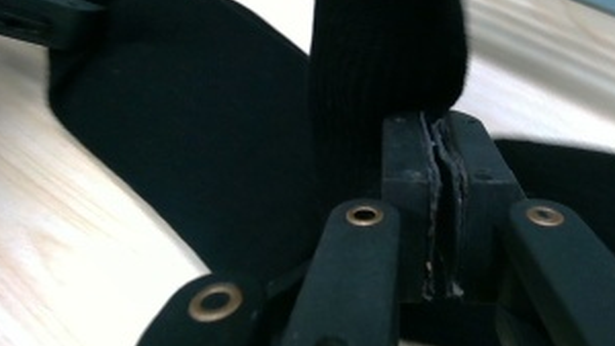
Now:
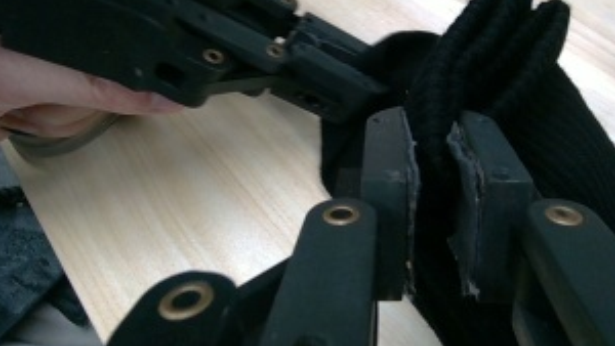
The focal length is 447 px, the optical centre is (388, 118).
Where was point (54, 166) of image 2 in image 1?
out of view
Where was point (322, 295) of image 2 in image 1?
on the gripper
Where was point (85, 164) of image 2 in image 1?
out of view
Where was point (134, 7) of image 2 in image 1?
out of view
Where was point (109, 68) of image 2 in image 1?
out of view
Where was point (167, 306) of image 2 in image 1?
on the gripper
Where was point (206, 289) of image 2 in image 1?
on the gripper
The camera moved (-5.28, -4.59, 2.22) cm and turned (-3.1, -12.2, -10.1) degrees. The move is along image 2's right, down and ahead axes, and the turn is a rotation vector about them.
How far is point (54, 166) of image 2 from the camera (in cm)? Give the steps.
Match in image 1: out of view, so can't triangulate
Depth ≈ 21.5 cm
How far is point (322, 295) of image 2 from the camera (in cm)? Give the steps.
Match in image 1: it moves with the camera, so can't triangulate
Depth ≈ 5.4 cm
